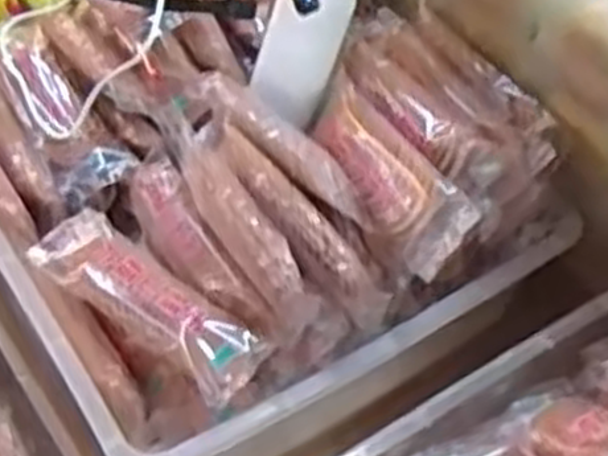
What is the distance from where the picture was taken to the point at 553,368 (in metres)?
0.52

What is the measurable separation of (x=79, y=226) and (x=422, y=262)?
0.18 meters

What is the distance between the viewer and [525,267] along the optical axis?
561 millimetres

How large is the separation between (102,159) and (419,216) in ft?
0.59

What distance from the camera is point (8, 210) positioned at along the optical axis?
1.783 feet

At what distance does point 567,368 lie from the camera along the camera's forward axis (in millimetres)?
525

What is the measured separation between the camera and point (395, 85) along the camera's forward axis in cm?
56.7

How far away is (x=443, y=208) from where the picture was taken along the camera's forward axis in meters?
0.50

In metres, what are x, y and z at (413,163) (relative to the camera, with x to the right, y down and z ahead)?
(0.054, -0.033, 0.522)

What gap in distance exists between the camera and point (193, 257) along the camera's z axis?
52.9 centimetres

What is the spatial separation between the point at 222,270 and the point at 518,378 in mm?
154

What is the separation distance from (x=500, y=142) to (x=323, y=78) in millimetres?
102

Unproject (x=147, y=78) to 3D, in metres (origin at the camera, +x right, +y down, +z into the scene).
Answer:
(-0.091, -0.087, 0.586)

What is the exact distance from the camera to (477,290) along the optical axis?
552 mm

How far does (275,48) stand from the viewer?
569 millimetres

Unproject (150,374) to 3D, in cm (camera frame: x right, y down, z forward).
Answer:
(-7.9, 7.5, 52.5)
